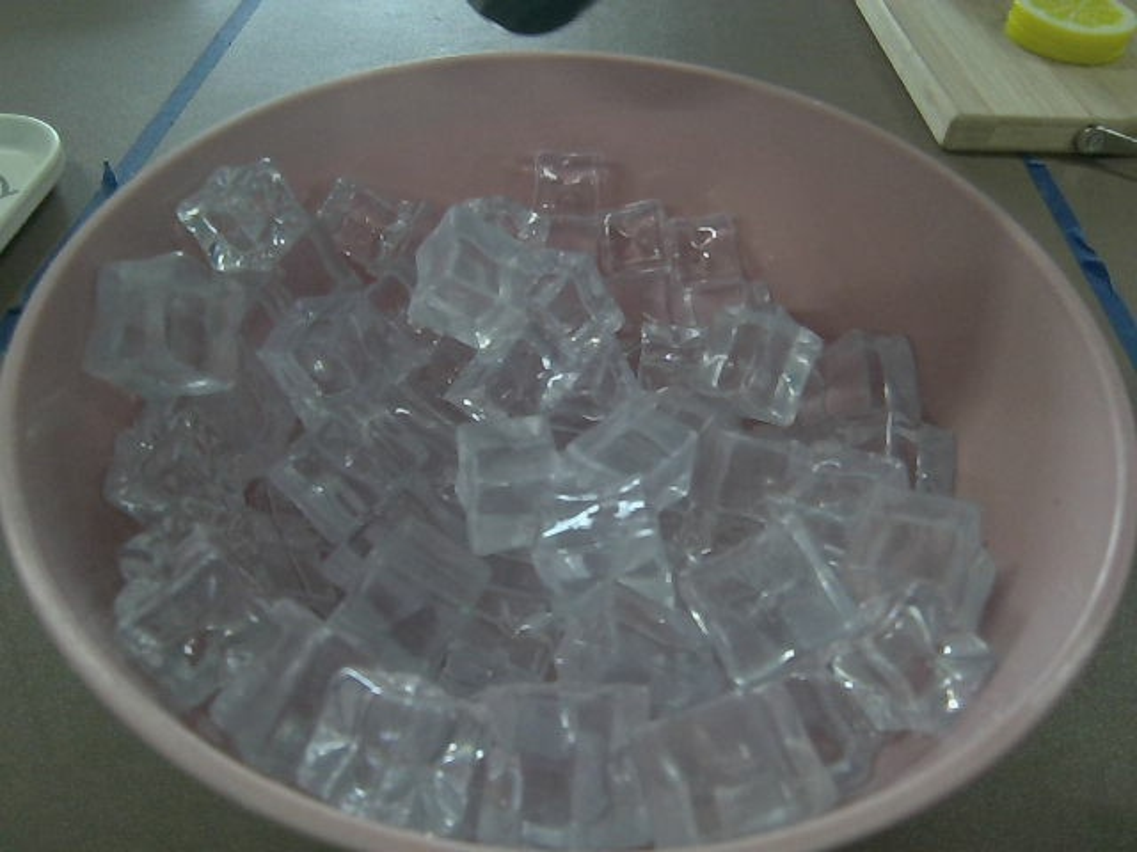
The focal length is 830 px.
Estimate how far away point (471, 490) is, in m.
0.181
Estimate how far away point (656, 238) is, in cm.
23.2
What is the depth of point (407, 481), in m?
0.187
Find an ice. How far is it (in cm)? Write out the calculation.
Position in the image: (167, 315)
Edges: (154, 397), (179, 253)
Size in the image = √((179 − 154)² + (397 − 253)²) = 146 px
Physical size ≈ 3.0 cm
Distance from the camera = focal length × physical size ÷ size in the image = 830 × 3.0 ÷ 146 = 17.1 cm
